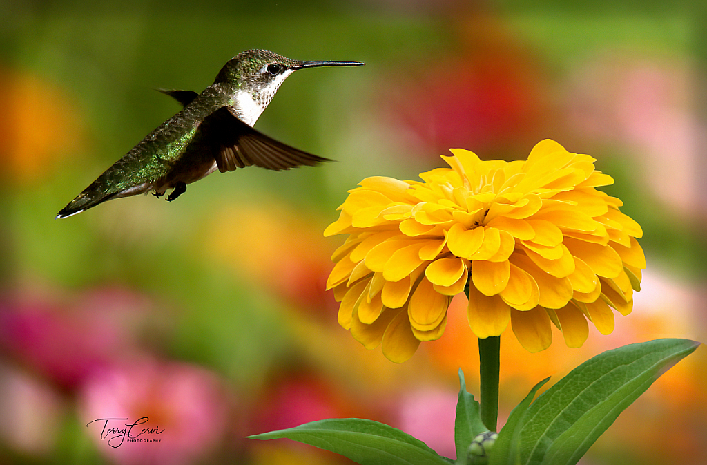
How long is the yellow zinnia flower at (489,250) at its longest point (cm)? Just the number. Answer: 7.1
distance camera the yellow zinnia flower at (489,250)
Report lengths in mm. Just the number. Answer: 166
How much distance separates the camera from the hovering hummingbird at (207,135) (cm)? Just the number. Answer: 22.3
